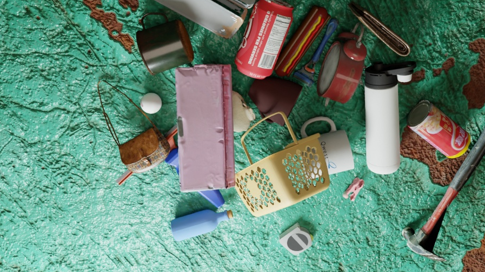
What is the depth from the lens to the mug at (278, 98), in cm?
96.7
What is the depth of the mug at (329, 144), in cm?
100.9
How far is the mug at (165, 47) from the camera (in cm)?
90.1
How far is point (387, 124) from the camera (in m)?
0.956
